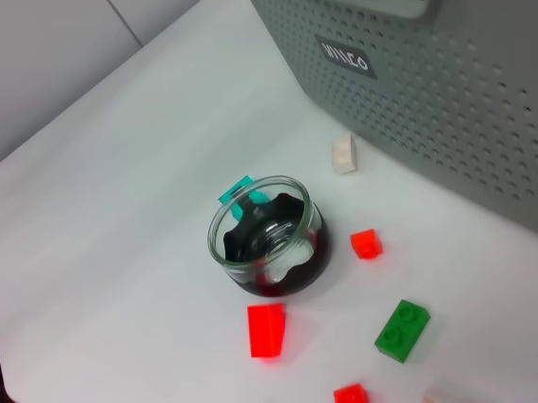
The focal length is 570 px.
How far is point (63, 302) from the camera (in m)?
0.503
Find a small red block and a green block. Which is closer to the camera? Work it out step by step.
Small red block: at (266, 317), depth ≈ 36.0 cm
Green block: at (408, 321), depth ≈ 32.5 cm
Depths: 32.5 < 36.0
Closer: green block
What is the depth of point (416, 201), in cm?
38.4
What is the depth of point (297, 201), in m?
0.394
